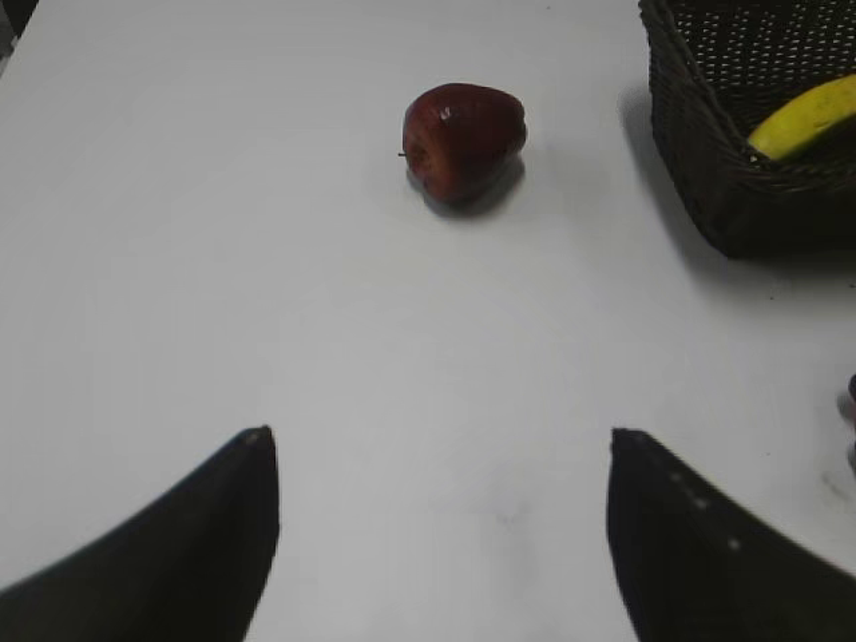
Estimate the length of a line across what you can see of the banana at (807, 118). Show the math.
Actual size ≈ 3.1 cm
Edge pixels: (794, 97), (819, 135)
Size in the image = sqrt((819 - 794)^2 + (135 - 97)^2) = 45 px
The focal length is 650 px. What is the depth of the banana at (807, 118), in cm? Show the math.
Distance from the camera = focal length * actual size / size in the image = 650 * 3.1 / 45 = 44.8 cm
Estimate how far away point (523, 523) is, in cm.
33.7
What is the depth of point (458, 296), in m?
0.414
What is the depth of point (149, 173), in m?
0.473
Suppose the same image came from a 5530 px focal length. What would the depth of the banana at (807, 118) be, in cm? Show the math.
Distance from the camera = focal length * actual size / size in the image = 5530 * 3.1 / 45 = 381.0 cm
